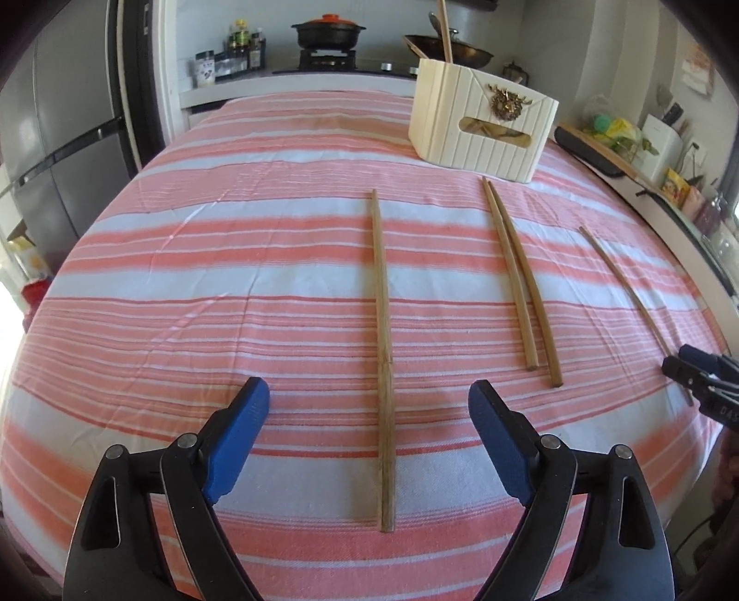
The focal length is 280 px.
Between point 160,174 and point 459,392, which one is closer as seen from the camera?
point 459,392

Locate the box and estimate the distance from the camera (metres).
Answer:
[481,132], 0.257 metres

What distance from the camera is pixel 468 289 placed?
0.555 feet

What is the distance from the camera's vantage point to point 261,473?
92 millimetres

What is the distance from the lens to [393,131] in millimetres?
364

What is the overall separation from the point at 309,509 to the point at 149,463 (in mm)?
60

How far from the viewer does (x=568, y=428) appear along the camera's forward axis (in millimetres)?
111

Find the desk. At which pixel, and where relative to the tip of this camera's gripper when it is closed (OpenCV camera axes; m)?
[231,287], offset (-0.078, -0.045, 0.021)

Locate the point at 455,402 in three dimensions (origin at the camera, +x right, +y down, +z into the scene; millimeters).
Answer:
(40, 44, 120)

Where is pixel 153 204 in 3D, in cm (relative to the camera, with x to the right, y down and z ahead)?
(-20.6, -9.8, 20.6)

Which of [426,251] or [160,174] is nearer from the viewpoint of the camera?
[426,251]

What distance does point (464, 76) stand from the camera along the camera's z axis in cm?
20.7

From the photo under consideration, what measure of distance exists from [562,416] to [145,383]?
213 mm

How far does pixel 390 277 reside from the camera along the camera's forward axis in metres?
0.168

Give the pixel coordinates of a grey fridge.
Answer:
(60, 153)

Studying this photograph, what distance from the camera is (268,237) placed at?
0.597 feet

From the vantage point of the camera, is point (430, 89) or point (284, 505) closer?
point (284, 505)

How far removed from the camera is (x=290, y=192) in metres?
0.222

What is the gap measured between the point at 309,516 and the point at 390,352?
0.083 metres

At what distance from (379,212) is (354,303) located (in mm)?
92
